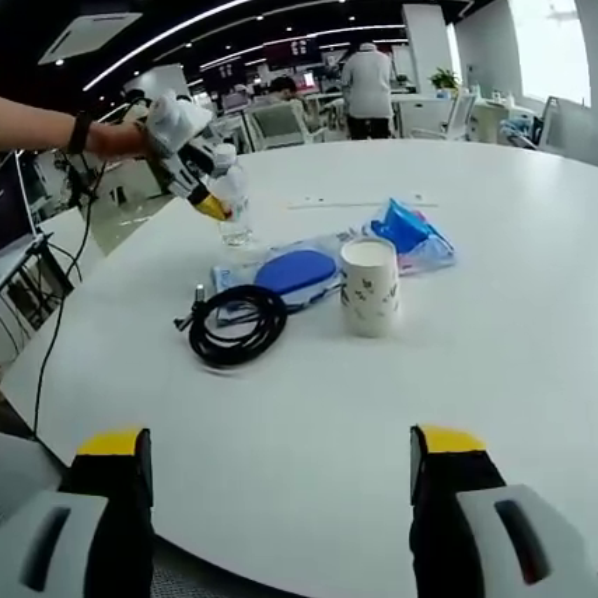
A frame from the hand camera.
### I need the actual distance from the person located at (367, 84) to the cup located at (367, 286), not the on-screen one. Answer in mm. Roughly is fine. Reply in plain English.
2415 mm

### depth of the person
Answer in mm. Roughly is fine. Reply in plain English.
Somewhere near 1800 mm.

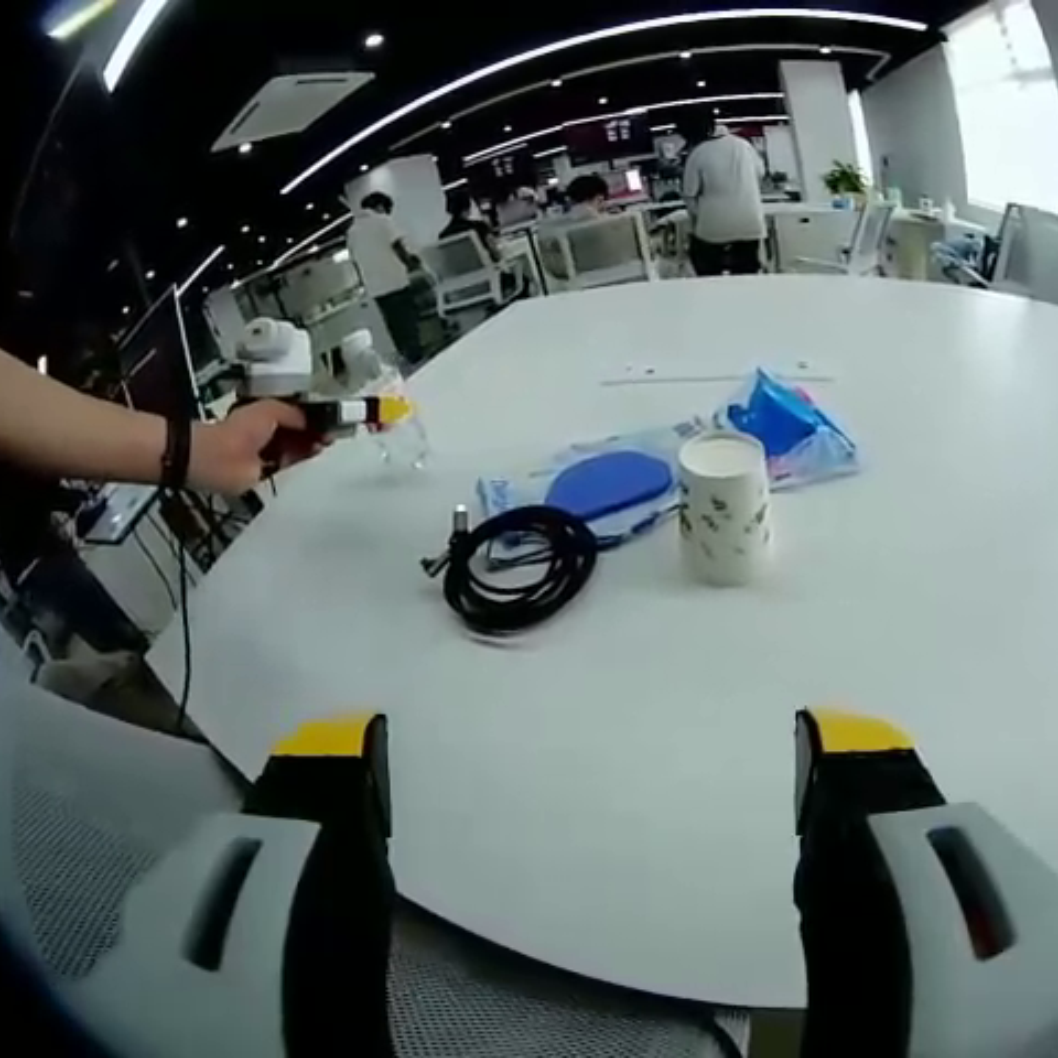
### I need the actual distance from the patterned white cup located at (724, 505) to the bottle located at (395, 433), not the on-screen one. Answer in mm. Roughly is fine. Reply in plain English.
373 mm

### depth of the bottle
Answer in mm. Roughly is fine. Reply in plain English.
Somewhere near 479 mm.

